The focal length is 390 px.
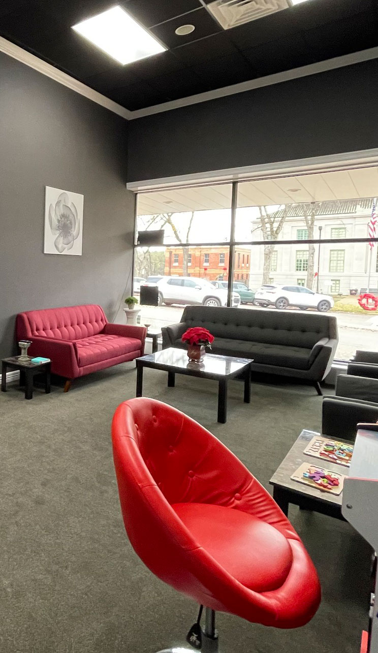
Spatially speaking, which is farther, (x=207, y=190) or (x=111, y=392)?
(x=207, y=190)

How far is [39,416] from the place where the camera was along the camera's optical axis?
3540 mm

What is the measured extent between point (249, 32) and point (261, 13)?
0.35 m

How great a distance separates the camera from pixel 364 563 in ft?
6.02

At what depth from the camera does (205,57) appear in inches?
175

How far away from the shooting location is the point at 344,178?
4907 millimetres

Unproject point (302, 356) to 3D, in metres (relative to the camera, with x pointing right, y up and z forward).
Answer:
(1.33, -0.35, 4.53)

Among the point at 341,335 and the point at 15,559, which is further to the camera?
the point at 341,335

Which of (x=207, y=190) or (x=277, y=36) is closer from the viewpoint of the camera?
(x=277, y=36)

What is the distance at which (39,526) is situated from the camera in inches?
79.9

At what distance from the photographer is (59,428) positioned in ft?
10.8

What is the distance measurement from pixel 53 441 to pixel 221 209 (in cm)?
415

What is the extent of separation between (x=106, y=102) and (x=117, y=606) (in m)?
6.05

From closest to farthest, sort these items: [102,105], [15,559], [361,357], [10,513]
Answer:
[15,559], [10,513], [361,357], [102,105]

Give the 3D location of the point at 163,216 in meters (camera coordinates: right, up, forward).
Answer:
(-0.43, 1.83, 6.38)

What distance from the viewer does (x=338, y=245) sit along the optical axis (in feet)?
16.3

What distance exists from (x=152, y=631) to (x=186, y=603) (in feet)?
0.63

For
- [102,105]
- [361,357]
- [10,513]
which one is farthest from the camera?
[102,105]

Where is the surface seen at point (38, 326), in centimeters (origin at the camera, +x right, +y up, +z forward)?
(-181, 0, 464)

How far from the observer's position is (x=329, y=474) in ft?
5.72

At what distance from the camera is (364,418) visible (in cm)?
220

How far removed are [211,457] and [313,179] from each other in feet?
15.1

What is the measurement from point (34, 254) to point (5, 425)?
229 cm
